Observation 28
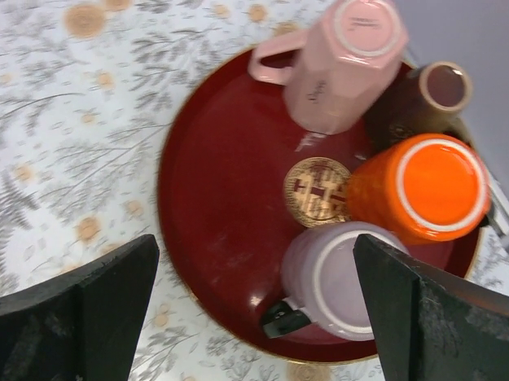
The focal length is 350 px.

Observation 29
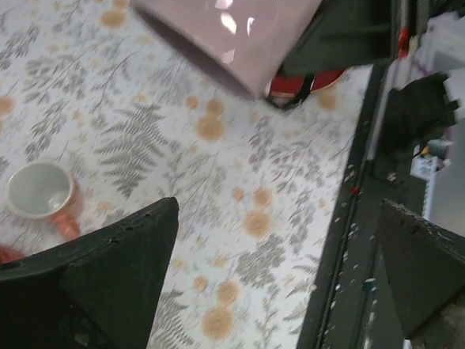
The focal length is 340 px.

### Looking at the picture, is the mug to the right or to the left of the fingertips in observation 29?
left

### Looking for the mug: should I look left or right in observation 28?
right

